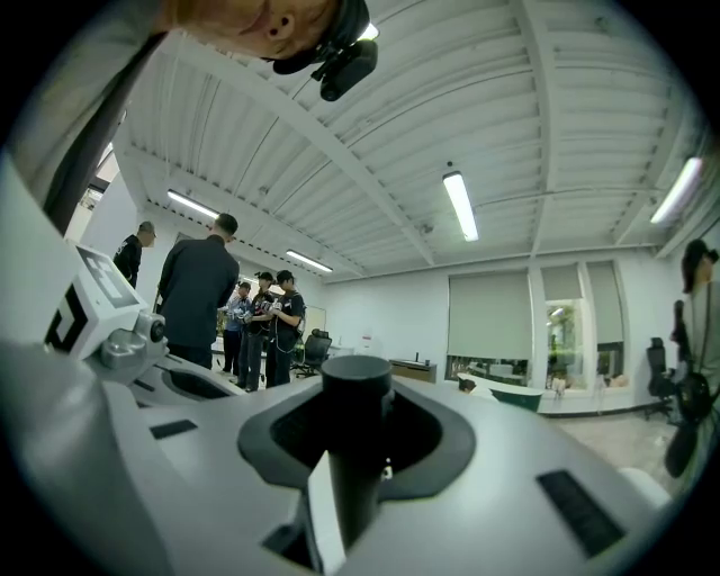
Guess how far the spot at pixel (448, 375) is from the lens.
284.7cm

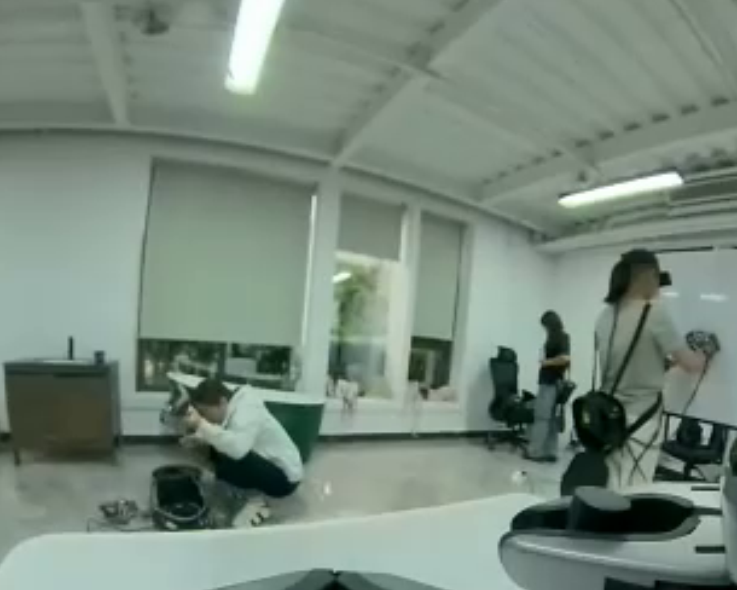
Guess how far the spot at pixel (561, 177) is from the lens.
337.3cm

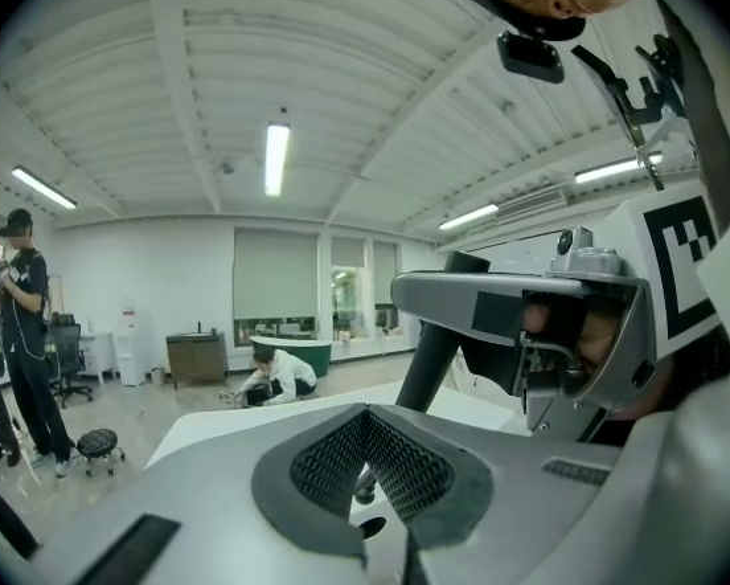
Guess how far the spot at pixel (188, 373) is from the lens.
209.7cm

